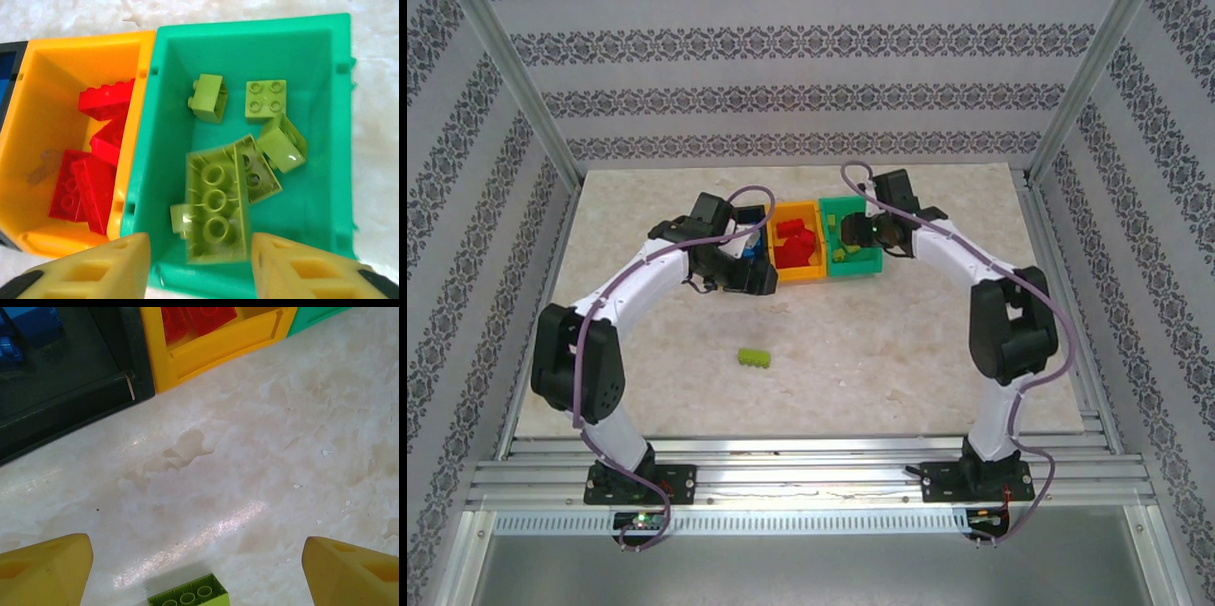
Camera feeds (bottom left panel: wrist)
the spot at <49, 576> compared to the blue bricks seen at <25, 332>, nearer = The spot at <49, 576>
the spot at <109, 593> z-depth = 200 millimeters
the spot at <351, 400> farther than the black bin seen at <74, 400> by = 135 millimeters
